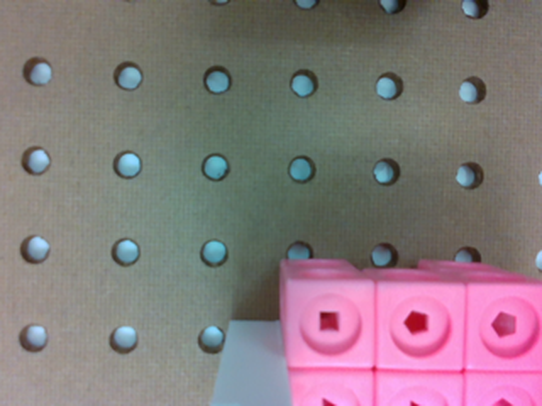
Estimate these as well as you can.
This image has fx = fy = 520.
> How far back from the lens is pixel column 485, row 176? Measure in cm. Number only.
15.0
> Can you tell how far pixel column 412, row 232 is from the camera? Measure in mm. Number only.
149
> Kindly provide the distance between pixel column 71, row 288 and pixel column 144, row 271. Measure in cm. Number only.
2.0
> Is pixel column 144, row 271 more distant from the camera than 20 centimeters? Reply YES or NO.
NO.
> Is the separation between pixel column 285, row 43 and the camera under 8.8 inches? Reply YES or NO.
YES.
